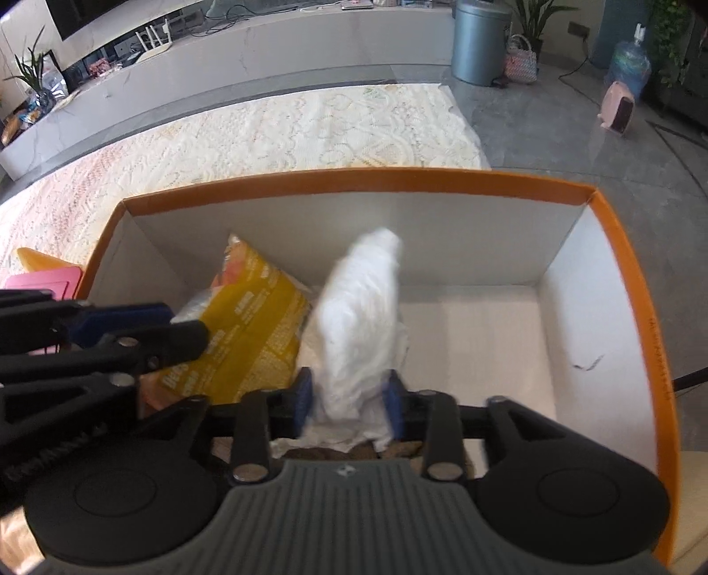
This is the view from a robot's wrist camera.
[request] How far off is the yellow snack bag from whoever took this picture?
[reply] 17.6 cm
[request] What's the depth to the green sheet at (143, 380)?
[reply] not in frame
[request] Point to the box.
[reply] (620, 248)
